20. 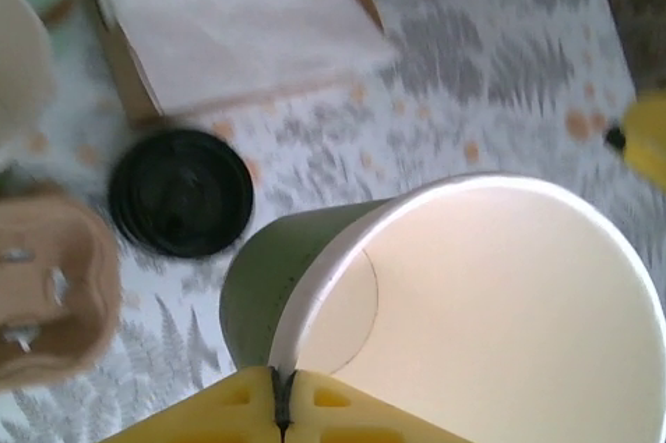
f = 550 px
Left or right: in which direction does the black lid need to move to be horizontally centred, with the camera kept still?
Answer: right
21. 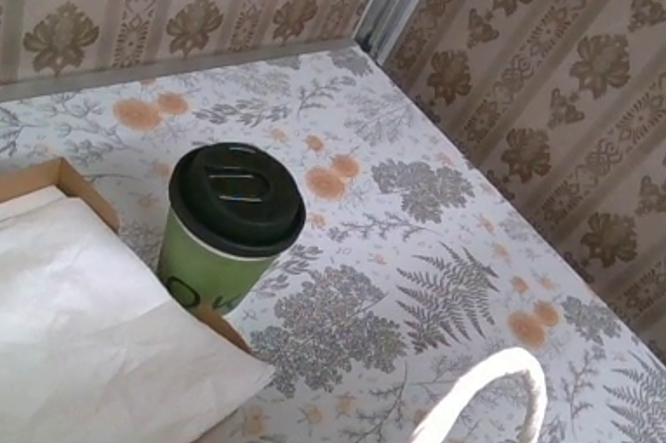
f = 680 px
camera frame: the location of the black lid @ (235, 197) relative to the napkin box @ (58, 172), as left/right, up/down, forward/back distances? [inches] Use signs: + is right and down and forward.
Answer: (+5.2, +0.9, -2.0)
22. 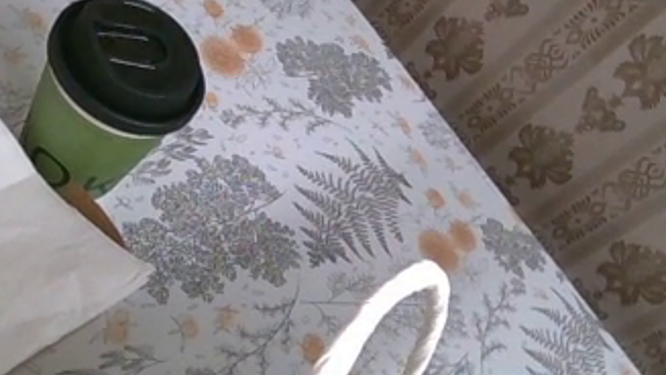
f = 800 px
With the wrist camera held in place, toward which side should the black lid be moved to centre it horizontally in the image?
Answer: right
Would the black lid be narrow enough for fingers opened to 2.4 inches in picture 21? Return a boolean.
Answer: false
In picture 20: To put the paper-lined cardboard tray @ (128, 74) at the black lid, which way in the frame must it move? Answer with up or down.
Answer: down
